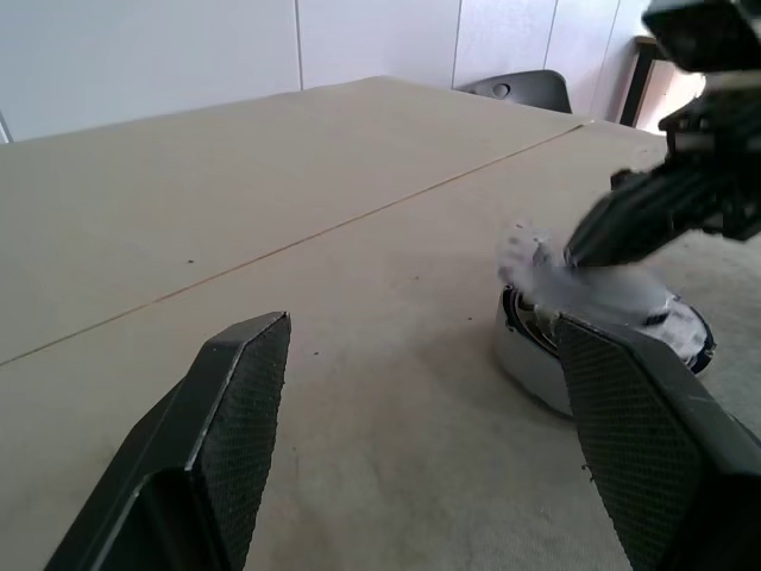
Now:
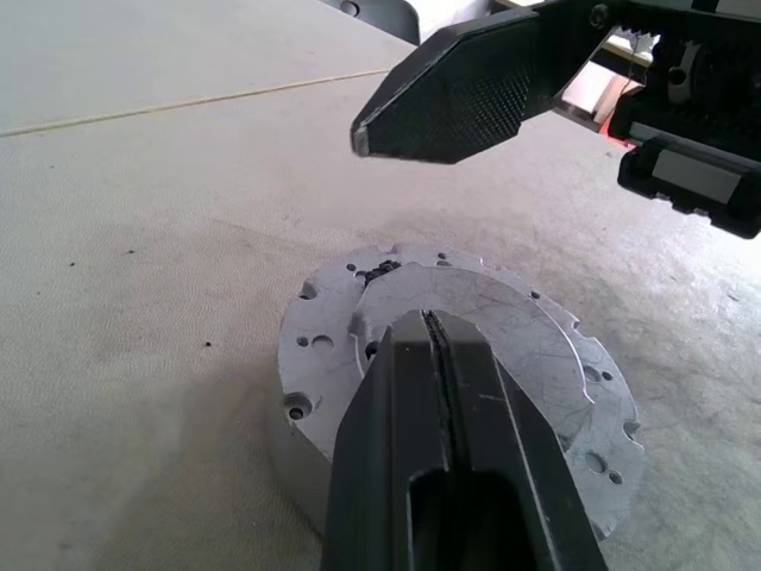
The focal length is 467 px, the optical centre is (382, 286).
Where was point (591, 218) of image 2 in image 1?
hidden
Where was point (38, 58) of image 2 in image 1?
[332, 184]
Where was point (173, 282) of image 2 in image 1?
[443, 290]
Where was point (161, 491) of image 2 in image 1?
[468, 377]
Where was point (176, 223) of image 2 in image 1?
[435, 261]
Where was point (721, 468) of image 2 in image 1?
out of view
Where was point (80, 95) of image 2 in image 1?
[360, 200]
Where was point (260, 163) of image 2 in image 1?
[472, 222]
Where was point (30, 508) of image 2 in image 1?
[415, 379]
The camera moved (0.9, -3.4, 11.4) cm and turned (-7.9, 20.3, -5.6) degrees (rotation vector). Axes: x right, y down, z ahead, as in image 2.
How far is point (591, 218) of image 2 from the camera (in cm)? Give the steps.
In image 1: hidden, so can't triangulate
Depth ≈ 28.2 cm
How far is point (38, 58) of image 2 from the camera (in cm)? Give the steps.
In image 1: (332, 184)
Lens distortion: too large to triangulate
Depth ≈ 22.7 cm
